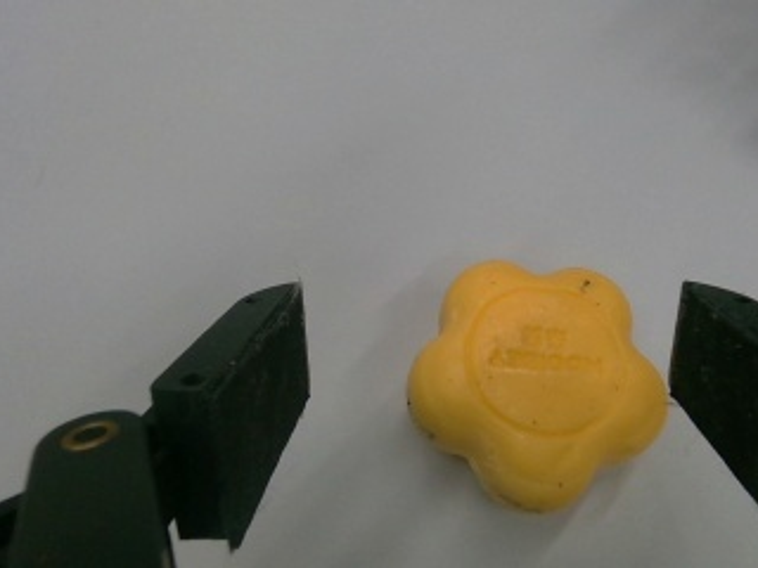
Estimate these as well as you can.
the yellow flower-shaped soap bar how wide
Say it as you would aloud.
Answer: six centimetres
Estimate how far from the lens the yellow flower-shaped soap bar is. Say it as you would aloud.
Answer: twelve centimetres
